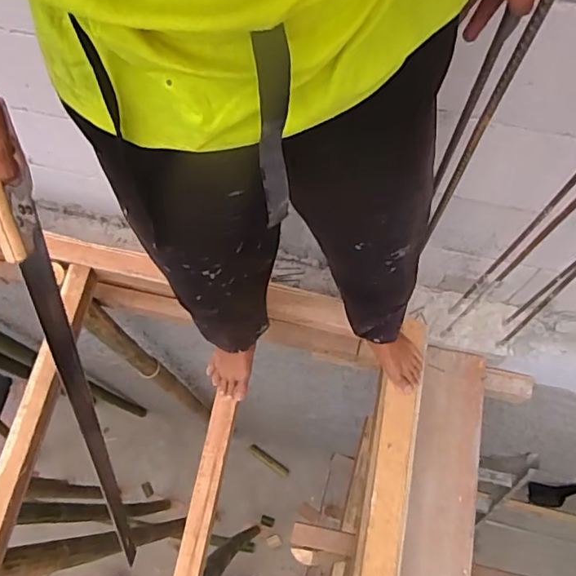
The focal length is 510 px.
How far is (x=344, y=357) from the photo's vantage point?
137.2 centimetres

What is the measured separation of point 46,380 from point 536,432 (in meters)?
1.815

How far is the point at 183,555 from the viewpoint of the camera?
0.997 meters

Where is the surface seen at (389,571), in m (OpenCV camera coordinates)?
(0.205, 0.572, 0.994)

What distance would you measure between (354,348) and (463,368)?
29.5 cm

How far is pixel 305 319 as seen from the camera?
119.9 cm

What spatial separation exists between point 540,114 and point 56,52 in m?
0.685

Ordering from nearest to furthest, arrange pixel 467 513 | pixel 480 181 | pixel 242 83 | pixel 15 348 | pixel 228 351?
pixel 242 83, pixel 480 181, pixel 228 351, pixel 467 513, pixel 15 348

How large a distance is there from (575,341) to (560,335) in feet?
0.137

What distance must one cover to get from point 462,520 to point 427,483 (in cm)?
11.4

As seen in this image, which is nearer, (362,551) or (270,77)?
(270,77)

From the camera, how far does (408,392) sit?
3.641 ft

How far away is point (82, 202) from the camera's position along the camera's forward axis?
1443mm

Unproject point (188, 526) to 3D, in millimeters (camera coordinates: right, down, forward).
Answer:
(-202, 484, 1008)

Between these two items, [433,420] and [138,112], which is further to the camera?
[433,420]

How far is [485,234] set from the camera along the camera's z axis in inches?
44.06

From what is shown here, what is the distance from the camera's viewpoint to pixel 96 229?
1.479 meters

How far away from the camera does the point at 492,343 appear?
1.340 m

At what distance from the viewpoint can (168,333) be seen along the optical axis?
1932 millimetres

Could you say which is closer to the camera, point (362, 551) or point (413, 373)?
point (362, 551)

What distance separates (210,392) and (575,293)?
1.735 meters

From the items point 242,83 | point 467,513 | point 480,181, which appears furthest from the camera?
point 467,513

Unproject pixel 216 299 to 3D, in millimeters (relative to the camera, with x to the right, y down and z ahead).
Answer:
(-95, 17, 685)
